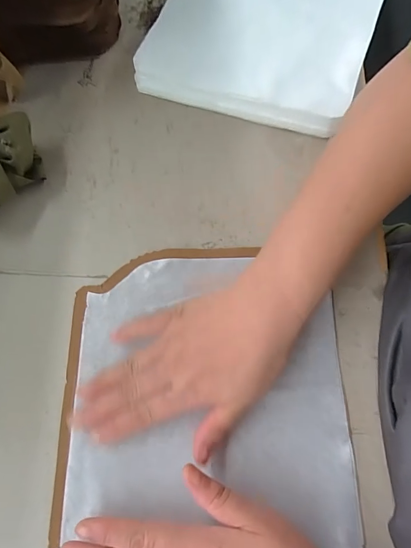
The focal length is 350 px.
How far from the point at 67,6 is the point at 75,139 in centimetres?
10.8

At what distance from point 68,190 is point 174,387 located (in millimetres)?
218

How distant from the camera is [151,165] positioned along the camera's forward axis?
1.147ft

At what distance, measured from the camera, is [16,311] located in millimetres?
288

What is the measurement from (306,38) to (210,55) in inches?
4.00

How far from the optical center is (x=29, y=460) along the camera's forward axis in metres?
0.24

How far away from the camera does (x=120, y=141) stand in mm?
360

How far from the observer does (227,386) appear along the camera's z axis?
0.23 metres

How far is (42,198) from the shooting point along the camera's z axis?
32.7cm

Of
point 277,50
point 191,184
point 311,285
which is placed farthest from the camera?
point 277,50

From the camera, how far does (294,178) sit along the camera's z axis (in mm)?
350

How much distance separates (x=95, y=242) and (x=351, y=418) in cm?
25.7

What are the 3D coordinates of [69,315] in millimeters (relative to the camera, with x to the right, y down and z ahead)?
(-117, 36, 290)

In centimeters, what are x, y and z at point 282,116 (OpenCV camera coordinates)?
(7.1, -14.6, 35.9)

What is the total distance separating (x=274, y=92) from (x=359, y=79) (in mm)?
82

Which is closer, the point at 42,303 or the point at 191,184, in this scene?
the point at 42,303

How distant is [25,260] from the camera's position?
305mm

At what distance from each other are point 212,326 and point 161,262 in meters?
0.09

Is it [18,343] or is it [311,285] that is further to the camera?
[18,343]

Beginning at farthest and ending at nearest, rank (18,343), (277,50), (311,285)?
(277,50) → (18,343) → (311,285)

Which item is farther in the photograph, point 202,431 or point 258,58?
point 258,58

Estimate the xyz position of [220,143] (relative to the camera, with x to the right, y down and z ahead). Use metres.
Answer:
(0.013, -0.125, 0.364)

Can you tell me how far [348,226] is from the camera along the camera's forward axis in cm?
24.4
